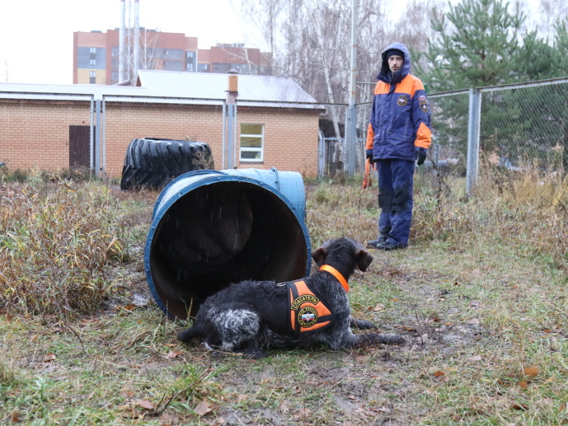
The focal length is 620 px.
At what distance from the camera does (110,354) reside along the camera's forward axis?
384cm

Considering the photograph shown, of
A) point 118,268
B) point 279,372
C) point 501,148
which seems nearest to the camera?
point 279,372

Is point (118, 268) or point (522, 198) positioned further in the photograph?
point (522, 198)

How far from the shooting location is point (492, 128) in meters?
14.3

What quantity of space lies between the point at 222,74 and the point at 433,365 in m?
26.3

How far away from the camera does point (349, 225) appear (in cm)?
864

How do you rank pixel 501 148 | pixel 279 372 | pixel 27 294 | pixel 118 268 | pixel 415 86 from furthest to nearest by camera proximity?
pixel 501 148 > pixel 415 86 > pixel 118 268 > pixel 27 294 > pixel 279 372

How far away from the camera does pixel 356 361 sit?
152 inches

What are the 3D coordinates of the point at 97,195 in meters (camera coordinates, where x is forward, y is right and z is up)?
(7.57, -2.27, 0.21)

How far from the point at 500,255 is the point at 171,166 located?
8069 millimetres

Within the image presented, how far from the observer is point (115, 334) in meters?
4.24

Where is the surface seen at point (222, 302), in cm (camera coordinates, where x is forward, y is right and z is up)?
(394, -39, -57)

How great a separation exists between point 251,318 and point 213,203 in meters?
2.77

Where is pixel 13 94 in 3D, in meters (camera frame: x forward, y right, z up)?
(20.84, -9.03, 3.96)

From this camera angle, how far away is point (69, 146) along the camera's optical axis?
21.3 metres

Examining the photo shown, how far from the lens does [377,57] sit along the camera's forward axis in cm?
3439

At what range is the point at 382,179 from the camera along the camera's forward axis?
770 centimetres

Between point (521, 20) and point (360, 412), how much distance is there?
53.7 ft

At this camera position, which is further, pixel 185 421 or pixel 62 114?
pixel 62 114

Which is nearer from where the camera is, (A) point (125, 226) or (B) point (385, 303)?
(B) point (385, 303)

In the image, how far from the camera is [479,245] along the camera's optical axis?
7237mm

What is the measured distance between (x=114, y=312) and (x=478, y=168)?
8.30 metres

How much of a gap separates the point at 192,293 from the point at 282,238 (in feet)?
3.15
